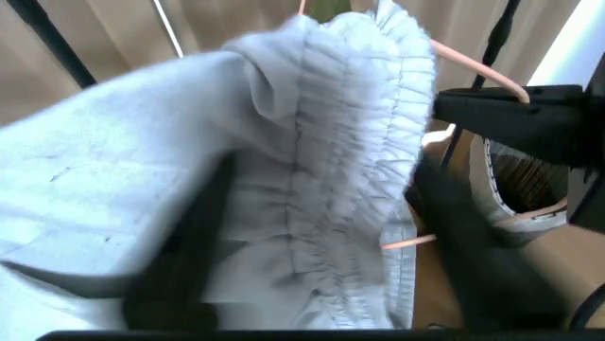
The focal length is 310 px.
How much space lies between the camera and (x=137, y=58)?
1.989ft

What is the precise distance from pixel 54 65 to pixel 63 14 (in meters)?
0.103

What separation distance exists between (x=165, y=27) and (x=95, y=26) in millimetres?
116

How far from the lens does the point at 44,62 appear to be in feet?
1.807

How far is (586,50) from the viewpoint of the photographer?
1.110m

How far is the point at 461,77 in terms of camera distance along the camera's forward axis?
3.562 feet

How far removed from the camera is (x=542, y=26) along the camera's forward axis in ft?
3.366

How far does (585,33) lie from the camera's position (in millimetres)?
1092

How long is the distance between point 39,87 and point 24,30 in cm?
10.8

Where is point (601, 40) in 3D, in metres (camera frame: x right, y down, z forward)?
(1.062, -0.459, 1.071)

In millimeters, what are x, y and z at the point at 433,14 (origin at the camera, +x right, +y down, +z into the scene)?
(360, -420, 819)

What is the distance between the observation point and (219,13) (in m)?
0.606

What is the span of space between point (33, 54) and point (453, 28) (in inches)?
39.44

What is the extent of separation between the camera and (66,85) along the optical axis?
1.955 feet

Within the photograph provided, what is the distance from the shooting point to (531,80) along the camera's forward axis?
126.9 centimetres

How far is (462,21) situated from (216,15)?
70.1 centimetres

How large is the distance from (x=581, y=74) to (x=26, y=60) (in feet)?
5.511

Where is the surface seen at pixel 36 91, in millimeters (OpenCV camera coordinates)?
(-506, -152, 581)
